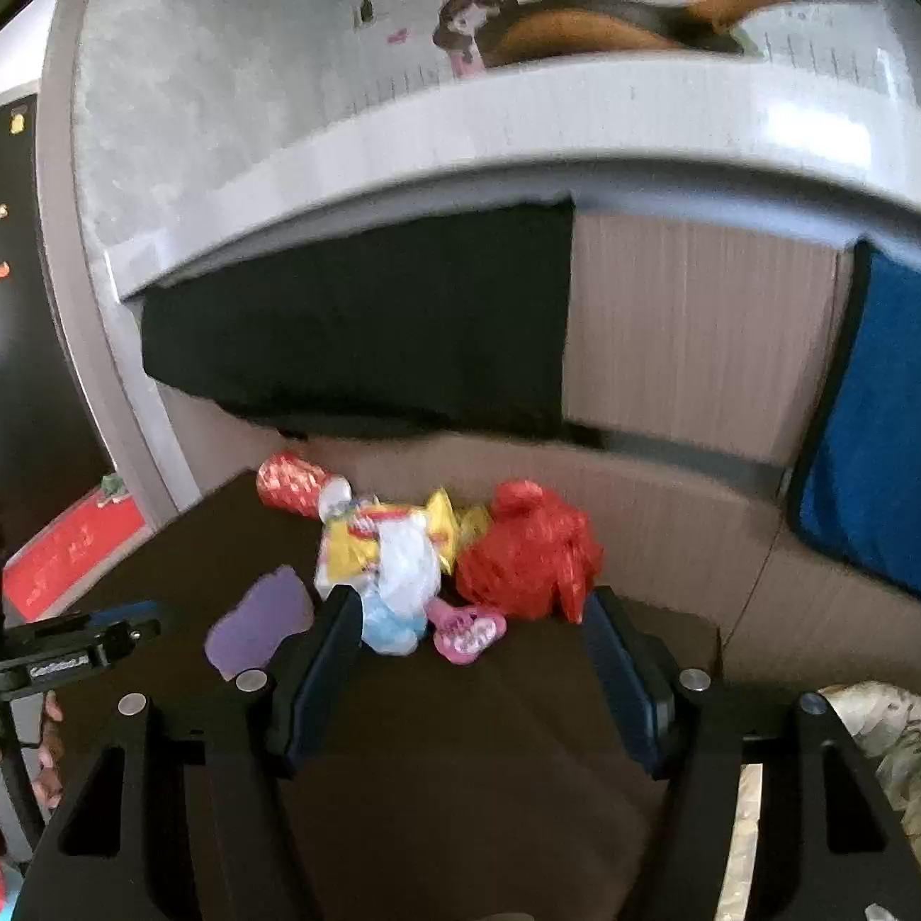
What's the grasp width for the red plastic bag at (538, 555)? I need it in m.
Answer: 0.084 m
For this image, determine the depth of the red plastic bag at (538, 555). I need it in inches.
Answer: Maybe 10.7 in.
